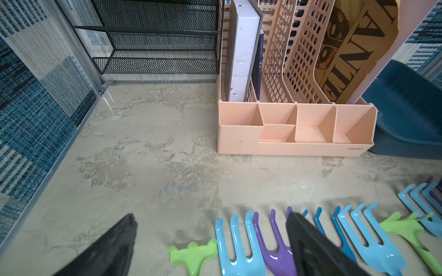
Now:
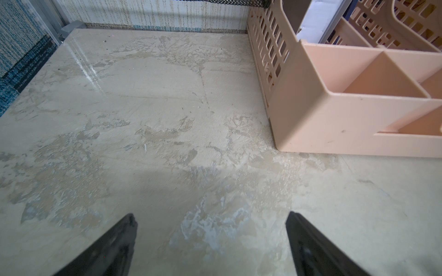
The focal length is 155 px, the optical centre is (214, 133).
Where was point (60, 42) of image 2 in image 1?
[99, 93]
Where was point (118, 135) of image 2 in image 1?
[134, 147]
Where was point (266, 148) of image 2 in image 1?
[212, 152]
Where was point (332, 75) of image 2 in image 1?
[240, 114]
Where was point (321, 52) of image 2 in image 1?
[226, 105]
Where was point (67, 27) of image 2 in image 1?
[104, 85]
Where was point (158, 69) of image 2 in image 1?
[158, 109]
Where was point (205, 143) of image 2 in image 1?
[179, 150]
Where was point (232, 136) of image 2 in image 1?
[194, 146]
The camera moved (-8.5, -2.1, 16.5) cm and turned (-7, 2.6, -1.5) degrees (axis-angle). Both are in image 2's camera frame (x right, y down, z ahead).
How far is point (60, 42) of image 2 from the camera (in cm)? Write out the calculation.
In image 1: (99, 93)
Lens distortion: small, but non-square pixels can throw off triangulation
Depth ≈ 32.0 cm
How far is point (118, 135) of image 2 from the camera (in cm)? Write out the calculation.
In image 1: (134, 147)
Lens distortion: small
Corrected for the turn = (134, 147) rotated by (7, -2.6, 1.5) degrees = (125, 126)
Shift in y = 126 - 135 = -9 px, too small to triangulate
Depth ≈ 19.2 cm
